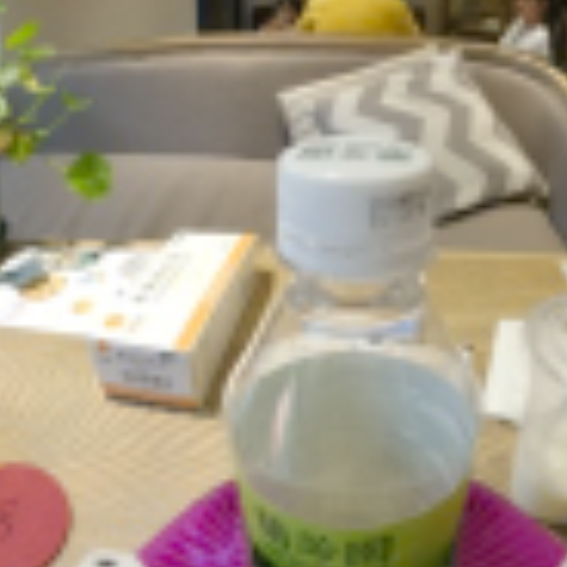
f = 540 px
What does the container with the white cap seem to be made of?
It seems to be made of clear plastic.
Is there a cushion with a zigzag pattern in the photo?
Yes, there is.
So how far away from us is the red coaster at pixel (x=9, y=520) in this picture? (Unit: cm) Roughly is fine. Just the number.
26
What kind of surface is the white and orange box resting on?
A light wooden table
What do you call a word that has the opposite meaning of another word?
An antonym
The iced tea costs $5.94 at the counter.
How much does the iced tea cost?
$5.94
